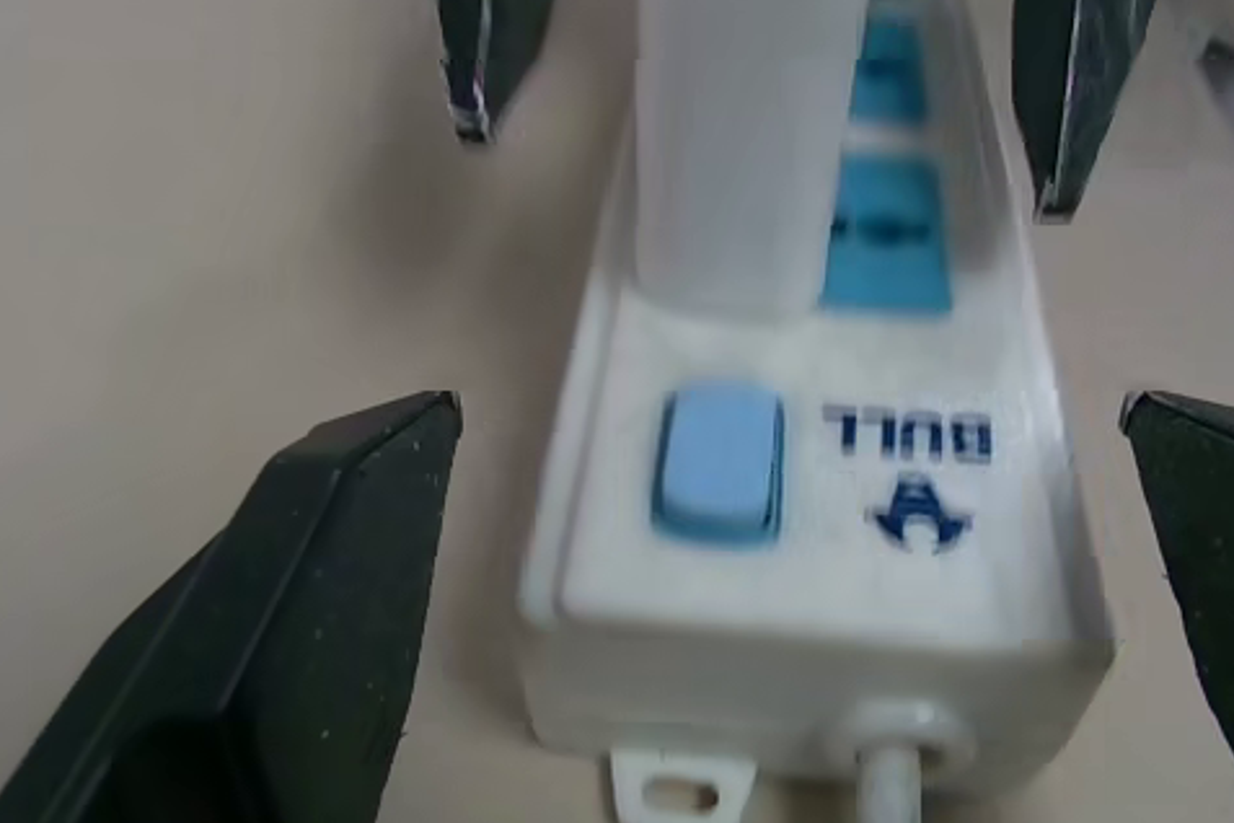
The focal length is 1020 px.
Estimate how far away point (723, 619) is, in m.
0.09
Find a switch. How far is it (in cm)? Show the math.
Position in the image: (717, 461)
Endpoints: (658, 457), (779, 463)
Size in the image = √((779 − 658)² + (463 − 457)²) = 121 px
Physical size ≈ 1.2 cm
Distance from the camera = focal length × physical size ÷ size in the image = 1020 × 1.2 ÷ 121 = 10.1 cm
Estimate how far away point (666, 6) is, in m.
0.09
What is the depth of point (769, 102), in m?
0.10
